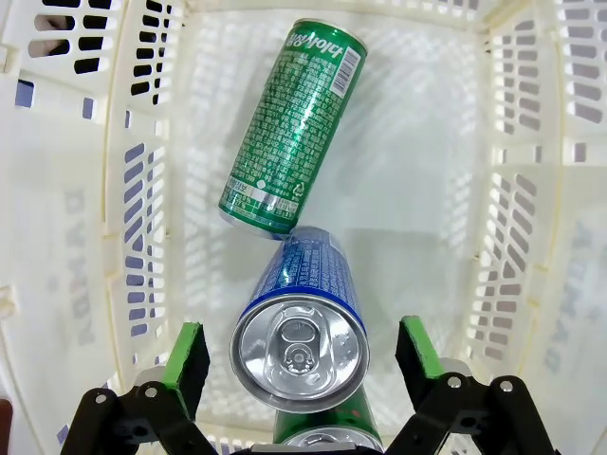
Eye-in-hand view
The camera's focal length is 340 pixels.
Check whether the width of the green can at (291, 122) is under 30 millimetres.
No.
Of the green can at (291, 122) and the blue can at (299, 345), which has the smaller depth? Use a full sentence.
Between the green can at (291, 122) and the blue can at (299, 345), the one closer to the camera is the blue can.
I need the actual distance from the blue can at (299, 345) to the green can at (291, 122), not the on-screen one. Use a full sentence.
Measured point to point, the blue can at (299, 345) and the green can at (291, 122) are 0.122 metres apart.
